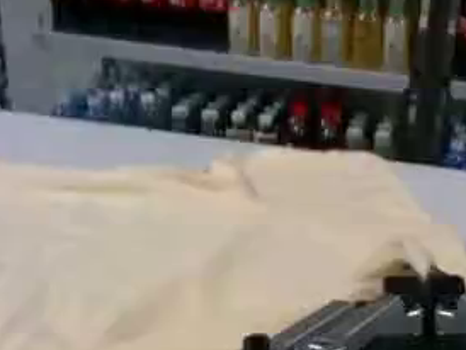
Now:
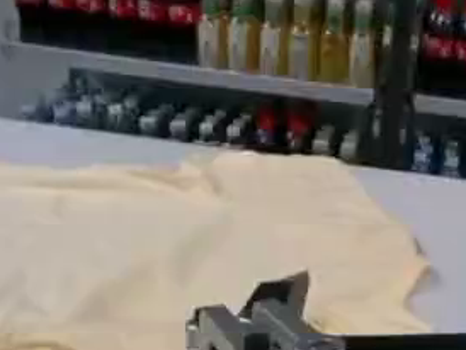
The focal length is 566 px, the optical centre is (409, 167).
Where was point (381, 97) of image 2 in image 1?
[417, 84]
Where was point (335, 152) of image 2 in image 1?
[370, 141]
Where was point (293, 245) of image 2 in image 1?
[334, 254]
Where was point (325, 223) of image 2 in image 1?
[367, 229]
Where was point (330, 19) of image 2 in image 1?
[364, 3]
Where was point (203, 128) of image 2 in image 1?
[235, 116]
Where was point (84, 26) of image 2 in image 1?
[115, 14]
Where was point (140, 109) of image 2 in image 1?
[172, 98]
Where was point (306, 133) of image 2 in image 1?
[340, 121]
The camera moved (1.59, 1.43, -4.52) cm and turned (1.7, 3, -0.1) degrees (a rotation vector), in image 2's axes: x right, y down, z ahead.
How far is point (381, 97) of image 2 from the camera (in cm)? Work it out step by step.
In image 1: (417, 84)
Lens distortion: small
Without the rotation = (417, 84) rotated by (-1.7, -3, 0.1) degrees = (388, 101)
Shift in x = 388 − 381 = 7 px, too small to triangulate
Estimated depth ≈ 131.4 cm
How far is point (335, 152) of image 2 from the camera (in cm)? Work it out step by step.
In image 1: (370, 141)
Lens distortion: small
Without the rotation = (370, 141) rotated by (-1.7, -3, 0.1) degrees = (340, 158)
Shift in y = 158 − 152 = 6 px, too small to triangulate
Estimated depth ≈ 146.3 cm
